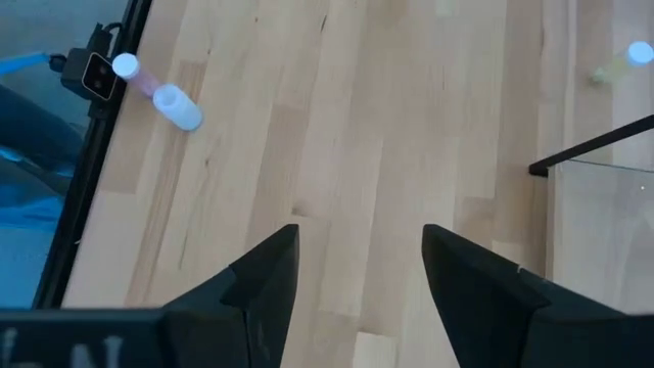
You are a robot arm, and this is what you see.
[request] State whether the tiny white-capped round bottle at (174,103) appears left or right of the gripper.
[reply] left
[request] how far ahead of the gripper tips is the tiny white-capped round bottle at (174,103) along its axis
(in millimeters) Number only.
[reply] 261
